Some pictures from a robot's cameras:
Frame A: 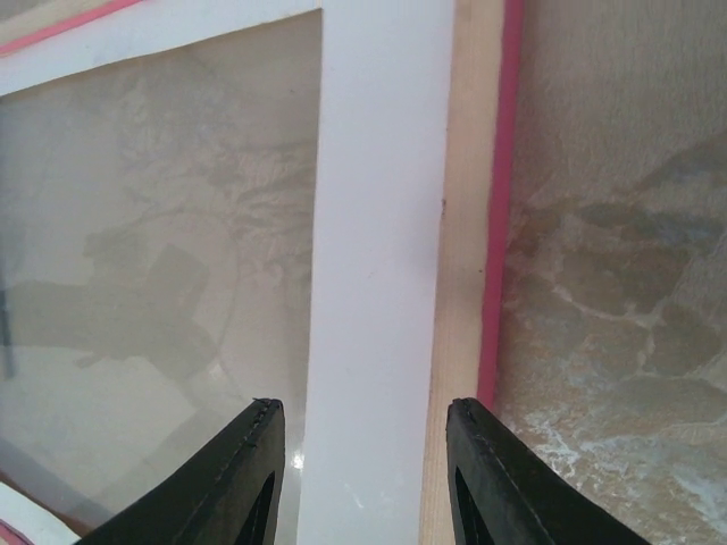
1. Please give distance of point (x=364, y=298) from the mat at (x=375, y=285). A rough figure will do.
7mm.
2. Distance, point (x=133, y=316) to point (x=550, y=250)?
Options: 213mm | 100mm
213mm
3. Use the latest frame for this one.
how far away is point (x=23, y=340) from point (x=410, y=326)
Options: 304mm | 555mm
304mm
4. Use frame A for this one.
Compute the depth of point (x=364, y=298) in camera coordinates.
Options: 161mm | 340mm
161mm
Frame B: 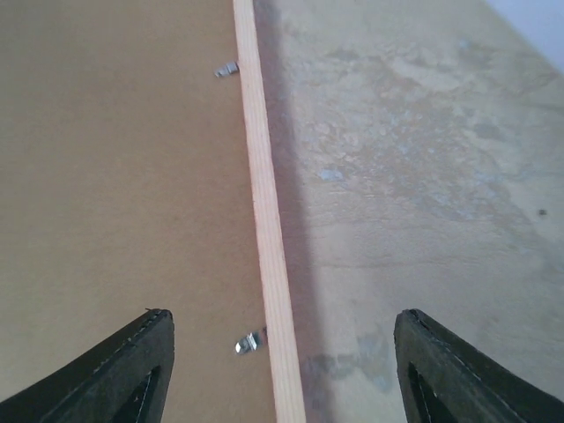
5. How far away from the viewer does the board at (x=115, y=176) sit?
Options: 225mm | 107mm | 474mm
225mm
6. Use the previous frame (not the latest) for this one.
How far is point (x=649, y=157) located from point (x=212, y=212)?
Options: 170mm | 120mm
170mm
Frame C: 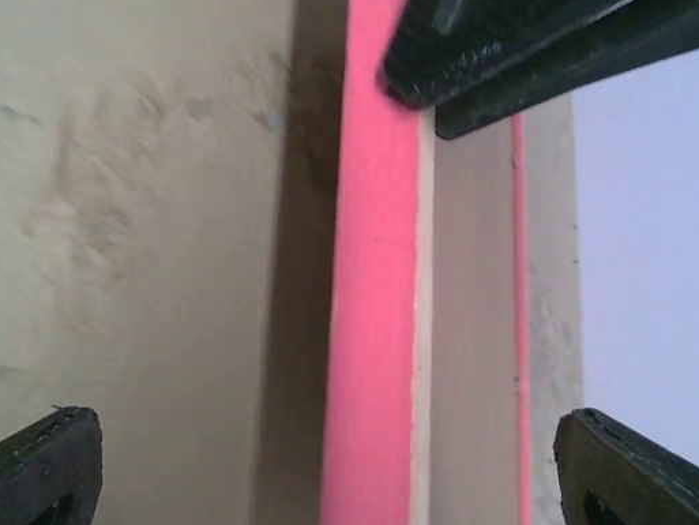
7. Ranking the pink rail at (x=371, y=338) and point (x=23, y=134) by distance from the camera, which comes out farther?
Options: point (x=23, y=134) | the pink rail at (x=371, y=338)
point (x=23, y=134)
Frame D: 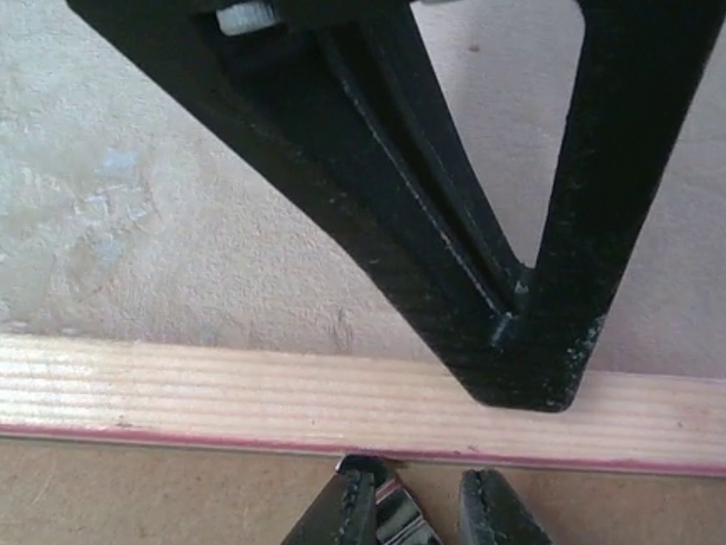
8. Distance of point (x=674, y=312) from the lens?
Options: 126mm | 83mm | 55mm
126mm
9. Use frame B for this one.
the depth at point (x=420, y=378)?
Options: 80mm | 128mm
80mm
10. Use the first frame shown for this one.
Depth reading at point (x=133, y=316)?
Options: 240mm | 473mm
240mm
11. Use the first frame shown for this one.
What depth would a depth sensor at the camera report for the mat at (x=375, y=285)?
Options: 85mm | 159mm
159mm
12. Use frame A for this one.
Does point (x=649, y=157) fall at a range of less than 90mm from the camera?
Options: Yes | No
No
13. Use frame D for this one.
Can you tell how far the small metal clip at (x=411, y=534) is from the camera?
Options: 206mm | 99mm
99mm
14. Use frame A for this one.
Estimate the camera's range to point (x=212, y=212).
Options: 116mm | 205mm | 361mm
205mm
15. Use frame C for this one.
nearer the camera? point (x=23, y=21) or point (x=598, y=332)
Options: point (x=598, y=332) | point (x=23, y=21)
point (x=23, y=21)
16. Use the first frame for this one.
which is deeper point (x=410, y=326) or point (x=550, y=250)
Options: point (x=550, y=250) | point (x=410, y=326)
point (x=410, y=326)
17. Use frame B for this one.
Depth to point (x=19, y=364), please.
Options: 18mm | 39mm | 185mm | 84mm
185mm
